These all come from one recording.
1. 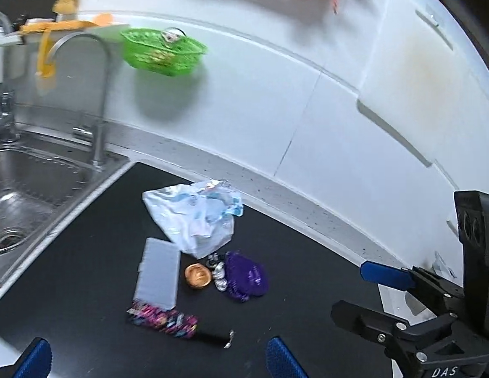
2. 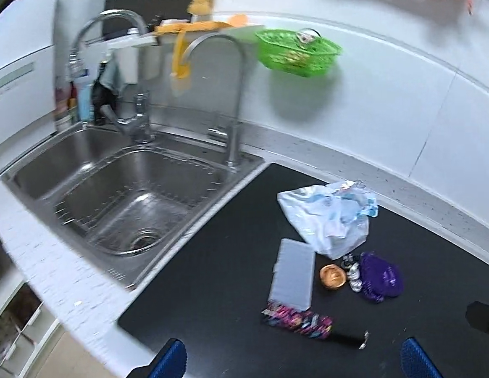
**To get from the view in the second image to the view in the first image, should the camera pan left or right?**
right

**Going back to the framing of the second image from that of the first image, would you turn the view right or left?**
left

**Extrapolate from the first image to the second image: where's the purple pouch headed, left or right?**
right

